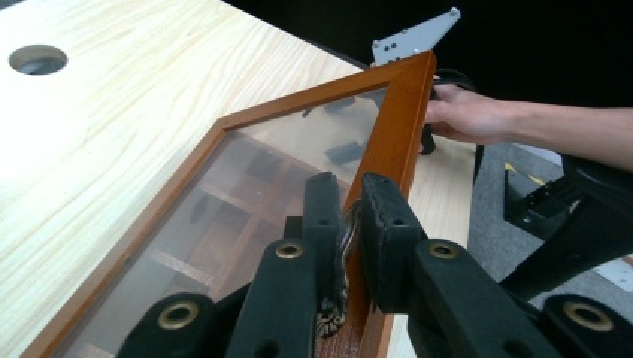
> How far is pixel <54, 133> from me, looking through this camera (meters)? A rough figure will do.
Approximately 0.31 meters.
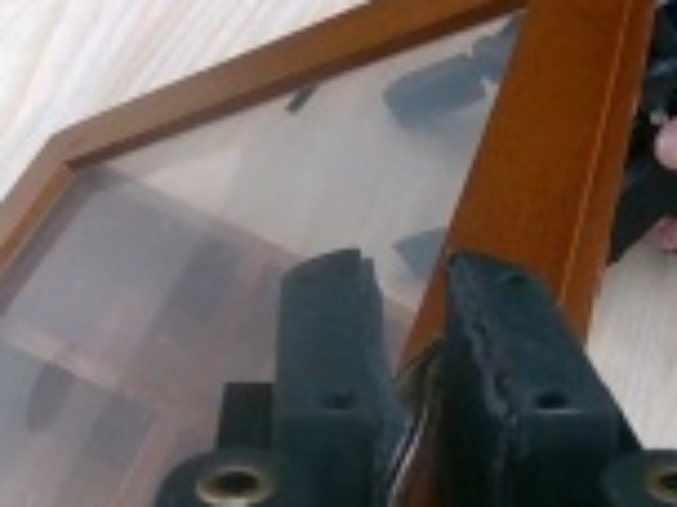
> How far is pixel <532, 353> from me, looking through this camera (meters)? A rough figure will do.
Approximately 0.09 meters.
